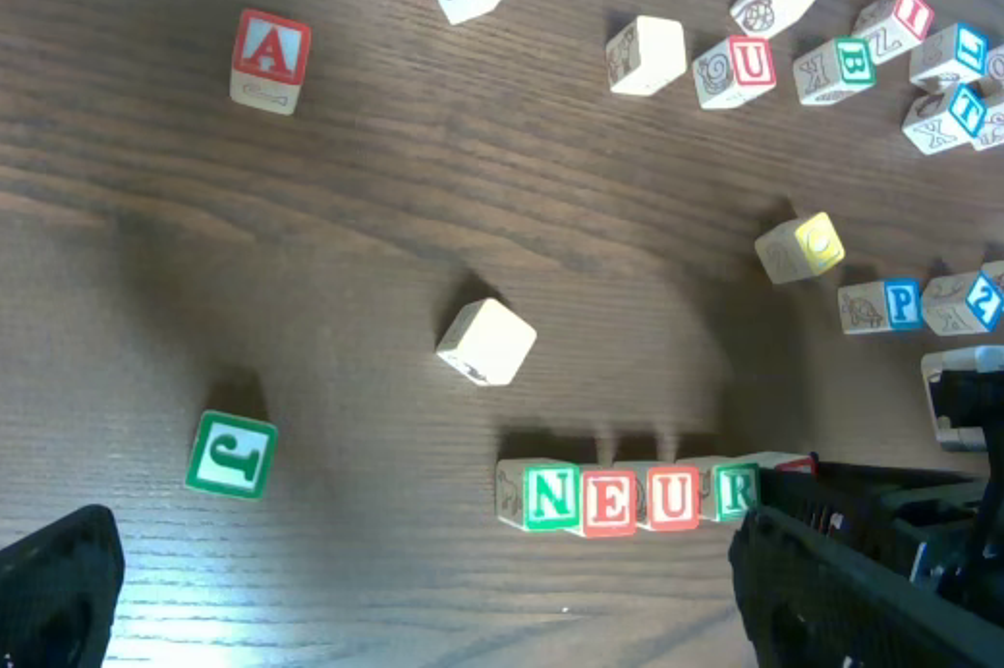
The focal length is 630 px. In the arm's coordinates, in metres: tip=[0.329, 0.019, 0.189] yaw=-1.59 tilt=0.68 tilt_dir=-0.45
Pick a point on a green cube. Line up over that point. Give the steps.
Green cube: pixel (234, 445)
Going straight down, the gripper lands at: (274, 457)
Error right in the image ≈ -0.019 m
Error up in the image ≈ 0.007 m
Image right, in the arm's axes = (cos(yaw), sin(yaw)) = (cos(-1.59), sin(-1.59)) = (-0.019, -1.000)
Image up, in the arm's axes = (-sin(yaw), cos(yaw)) = (1.000, -0.019)
Move = error right × image right + error up × image up = -0.019 × (-0.019, -1.000) + 0.007 × (1.000, -0.019) = (0.007, 0.019) m
Target = tip + move = (0.329, 0.019) + (0.007, 0.019) = (0.336, 0.038) m
Distance to move = √(0.007² + 0.019²) = 0.02025 m
Lined up to begin with (within 0.02 m)? 0.02025 ≥ 0.02, so no
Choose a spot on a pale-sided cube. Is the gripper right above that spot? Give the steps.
Pale-sided cube: pixel (645, 51)
Going straight down, the gripper lands at: (274, 457)
Error right in the image ≈ 0.180 m
Error up in the image ≈ 0.213 m
Image right, in the arm's axes = (cos(yaw), sin(yaw)) = (cos(-1.59), sin(-1.59)) = (-0.019, -1.000)
Image up, in the arm's axes = (-sin(yaw), cos(yaw)) = (1.000, -0.019)
Move = error right × image right + error up × image up = 0.180 × (-0.019, -1.000) + 0.213 × (1.000, -0.019) = (0.210, -0.184) m
Target = tip + move = (0.329, 0.019) + (0.210, -0.184) = (0.539, -0.165) m
Distance to move = √(0.210² + (-0.184)²) = 0.279 m
Lined up (within 0.02 m)? 0.279 ≥ 0.02, so no
